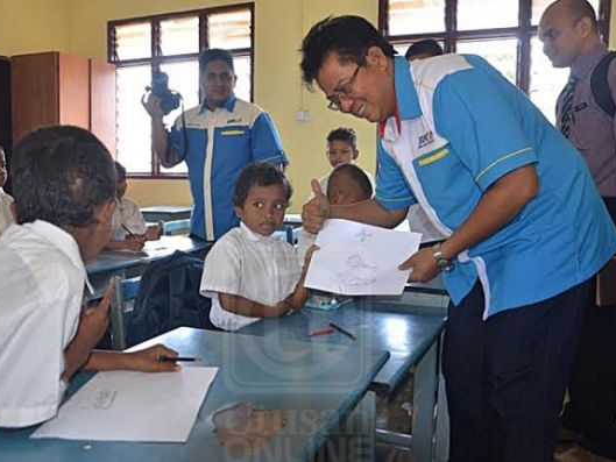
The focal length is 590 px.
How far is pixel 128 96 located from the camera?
6836mm

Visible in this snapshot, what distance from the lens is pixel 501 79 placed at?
1220 mm

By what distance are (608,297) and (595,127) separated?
0.67m

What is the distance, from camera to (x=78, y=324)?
0.89 meters

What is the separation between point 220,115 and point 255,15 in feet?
11.0

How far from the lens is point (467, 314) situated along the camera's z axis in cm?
141

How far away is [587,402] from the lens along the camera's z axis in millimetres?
2153

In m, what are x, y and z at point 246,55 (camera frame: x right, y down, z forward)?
(-0.65, -1.85, 6.15)

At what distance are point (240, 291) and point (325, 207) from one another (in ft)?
1.20

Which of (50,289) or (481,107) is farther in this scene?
(481,107)

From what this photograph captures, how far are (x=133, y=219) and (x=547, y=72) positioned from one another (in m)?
3.85

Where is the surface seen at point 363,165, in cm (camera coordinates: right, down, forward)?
(54, -63, 564)

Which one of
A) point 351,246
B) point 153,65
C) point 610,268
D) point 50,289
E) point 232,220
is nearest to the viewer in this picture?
point 50,289

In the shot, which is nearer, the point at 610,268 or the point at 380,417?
the point at 610,268

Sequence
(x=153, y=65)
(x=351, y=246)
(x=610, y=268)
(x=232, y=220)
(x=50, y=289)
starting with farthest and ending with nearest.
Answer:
(x=153, y=65), (x=232, y=220), (x=610, y=268), (x=351, y=246), (x=50, y=289)

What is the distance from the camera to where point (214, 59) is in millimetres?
2896

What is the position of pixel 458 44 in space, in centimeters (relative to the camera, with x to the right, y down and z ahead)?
(138, -171, 541)

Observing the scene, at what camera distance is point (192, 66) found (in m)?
6.49

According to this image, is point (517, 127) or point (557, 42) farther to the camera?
point (557, 42)

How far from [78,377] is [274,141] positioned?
2.23 metres

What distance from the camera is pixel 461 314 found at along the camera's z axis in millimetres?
1427

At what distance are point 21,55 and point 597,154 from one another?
5.85 m

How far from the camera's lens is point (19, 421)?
0.78 metres
